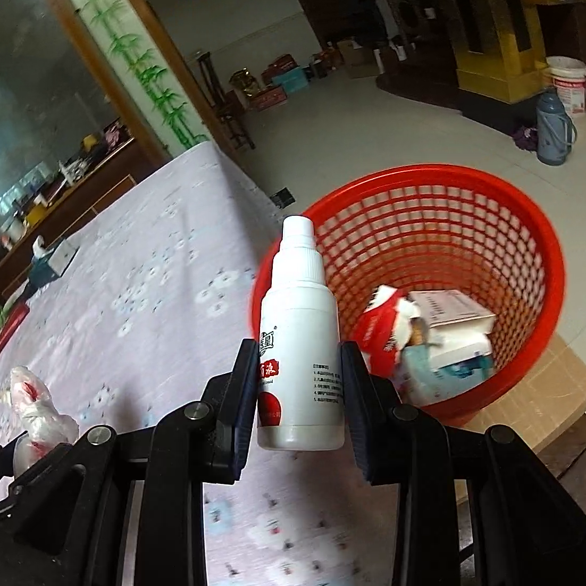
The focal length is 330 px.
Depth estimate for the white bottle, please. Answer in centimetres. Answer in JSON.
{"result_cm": 11.1}
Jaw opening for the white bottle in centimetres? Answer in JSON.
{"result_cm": 2.9}
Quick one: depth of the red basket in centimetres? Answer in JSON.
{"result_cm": 28.2}
